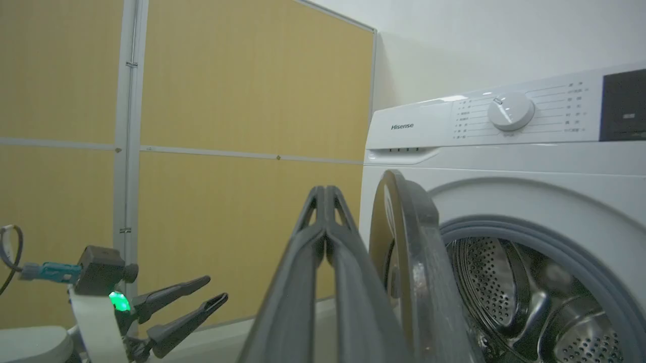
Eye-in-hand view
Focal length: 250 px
Pick the farther one: the spot at column 328, row 71 or the spot at column 568, row 257. Answer in a sentence.
Seen from the camera, of the spot at column 328, row 71 and the spot at column 568, row 257 the further one is the spot at column 328, row 71.
please estimate depth for the spot at column 397, row 52
Answer in a sentence.
From the lens, the spot at column 397, row 52 is about 112.7 centimetres away.
Of the spot at column 163, row 94 and the spot at column 375, row 74, which sits deeper in the scene? Answer in a sentence.
Of the spot at column 163, row 94 and the spot at column 375, row 74, the camera is farther from the spot at column 375, row 74.
For the spot at column 230, row 164 and the spot at column 593, row 269, which is farther from the camera? Answer in a sentence.
Between the spot at column 230, row 164 and the spot at column 593, row 269, the more distant from the lens is the spot at column 230, row 164.
distance from the spot at column 397, row 52 to the spot at column 375, row 74? Answer in a sentence.
The estimated distance from the spot at column 375, row 74 to the spot at column 397, row 52 is 14.7 centimetres.
distance from the spot at column 568, row 257 to the spot at column 328, row 71? Answer in a sentence.
Going straight from the spot at column 568, row 257 to the spot at column 328, row 71 covers 103.6 centimetres.
What is the true 3D distance from the spot at column 230, row 164 to the spot at column 593, row 269? Answer in a sentence.
In the real scene, the spot at column 230, row 164 and the spot at column 593, row 269 are separated by 96.0 centimetres, point to point.
